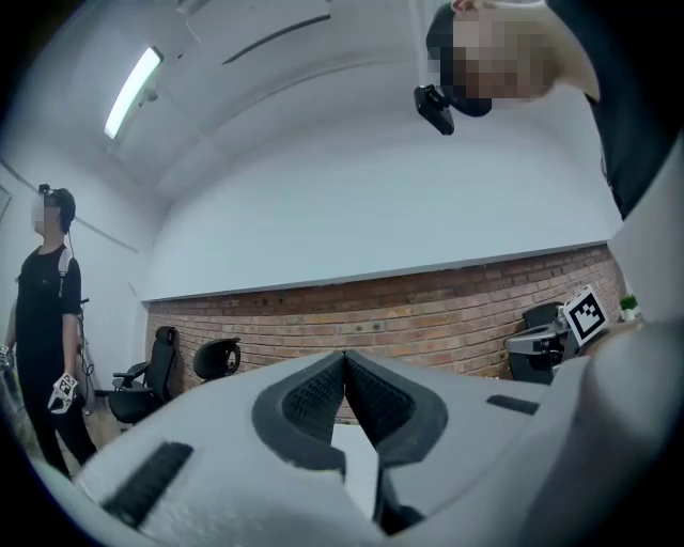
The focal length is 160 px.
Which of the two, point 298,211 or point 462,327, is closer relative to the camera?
point 462,327

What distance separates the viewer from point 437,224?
684 mm

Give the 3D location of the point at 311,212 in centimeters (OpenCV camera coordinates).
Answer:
(-17.5, -34.8, 89.4)

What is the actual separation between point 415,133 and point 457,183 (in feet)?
2.06

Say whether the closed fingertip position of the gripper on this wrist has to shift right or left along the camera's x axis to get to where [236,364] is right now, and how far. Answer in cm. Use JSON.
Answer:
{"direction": "left", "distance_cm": 49.5}

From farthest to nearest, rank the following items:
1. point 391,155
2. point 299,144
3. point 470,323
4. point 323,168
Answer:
point 299,144, point 323,168, point 391,155, point 470,323

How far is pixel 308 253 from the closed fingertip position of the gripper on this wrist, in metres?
0.73

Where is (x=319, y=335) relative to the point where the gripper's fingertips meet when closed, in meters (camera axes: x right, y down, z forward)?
(-0.125, 0.281, 0.686)

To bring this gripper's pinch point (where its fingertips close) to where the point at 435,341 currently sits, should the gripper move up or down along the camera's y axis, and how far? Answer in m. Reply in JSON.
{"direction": "down", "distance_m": 0.269}

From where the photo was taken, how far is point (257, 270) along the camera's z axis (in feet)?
2.82

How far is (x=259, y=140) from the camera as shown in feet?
4.74

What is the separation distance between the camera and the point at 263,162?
4.242 feet

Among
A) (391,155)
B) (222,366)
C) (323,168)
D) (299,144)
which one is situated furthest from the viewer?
(299,144)

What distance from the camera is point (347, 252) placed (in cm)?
75.0

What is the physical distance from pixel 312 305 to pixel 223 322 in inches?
28.86

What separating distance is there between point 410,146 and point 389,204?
592mm

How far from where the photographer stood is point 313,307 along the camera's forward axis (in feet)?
2.81

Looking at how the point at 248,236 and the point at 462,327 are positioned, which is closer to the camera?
the point at 462,327

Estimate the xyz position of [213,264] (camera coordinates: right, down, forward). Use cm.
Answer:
(-94.7, -5.5, 100.3)

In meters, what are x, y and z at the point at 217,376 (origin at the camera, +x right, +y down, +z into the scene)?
(-0.489, 0.415, 0.473)

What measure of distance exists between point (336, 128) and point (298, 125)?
1.746 feet

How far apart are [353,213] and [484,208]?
0.71 m

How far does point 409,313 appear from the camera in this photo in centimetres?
72.0

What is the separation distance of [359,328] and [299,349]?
13.52 inches

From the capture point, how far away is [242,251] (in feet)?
3.11

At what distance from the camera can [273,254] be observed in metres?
0.86

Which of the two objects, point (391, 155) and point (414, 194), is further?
point (391, 155)
